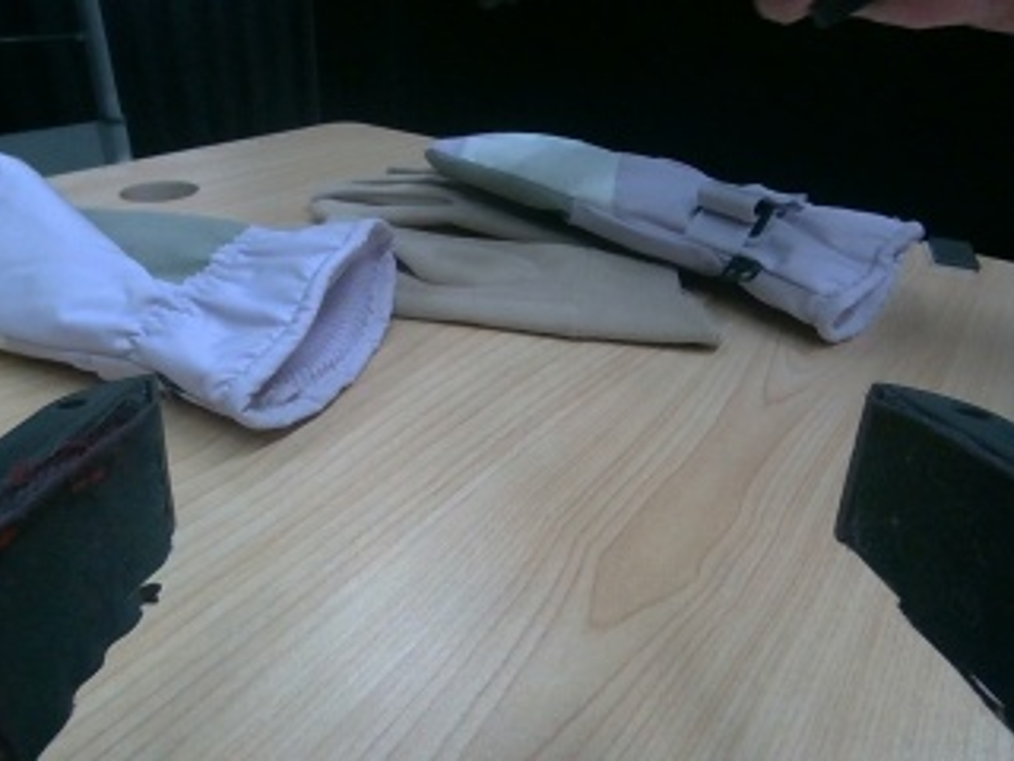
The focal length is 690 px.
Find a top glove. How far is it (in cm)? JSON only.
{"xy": [812, 258], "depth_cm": 28.9}
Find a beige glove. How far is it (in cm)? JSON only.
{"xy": [521, 277], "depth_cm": 34.2}
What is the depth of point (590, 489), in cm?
20.6
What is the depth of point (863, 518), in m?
0.084
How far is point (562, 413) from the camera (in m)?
0.240
